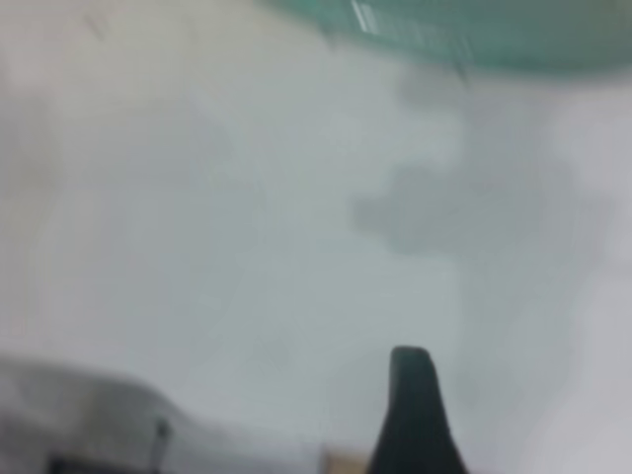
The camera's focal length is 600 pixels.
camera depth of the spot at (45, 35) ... 0.396 meters
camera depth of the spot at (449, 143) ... 0.384 meters
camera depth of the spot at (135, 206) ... 0.410 meters
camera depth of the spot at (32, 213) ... 0.417 meters
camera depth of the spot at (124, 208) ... 0.411 meters
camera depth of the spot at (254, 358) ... 0.425 meters
